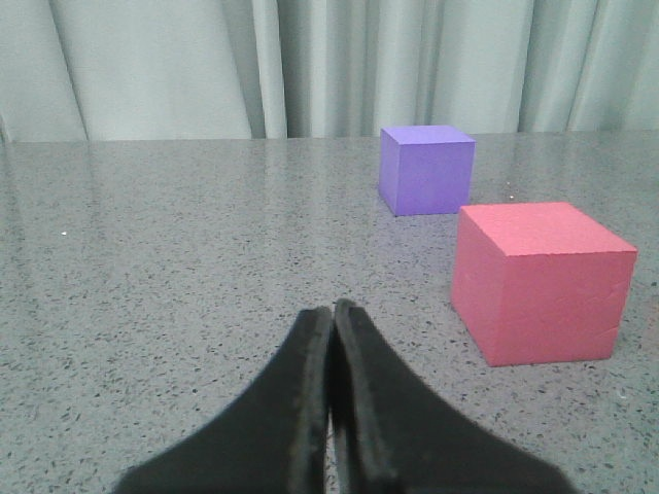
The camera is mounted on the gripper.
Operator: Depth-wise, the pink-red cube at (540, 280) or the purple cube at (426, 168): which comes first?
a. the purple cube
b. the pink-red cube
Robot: b
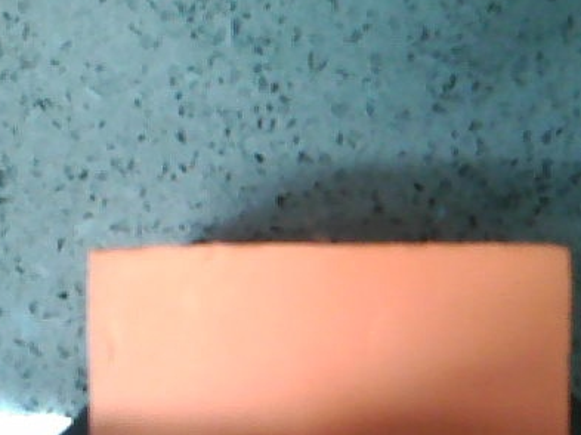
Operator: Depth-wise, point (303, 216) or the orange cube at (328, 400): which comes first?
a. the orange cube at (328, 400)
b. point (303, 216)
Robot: a
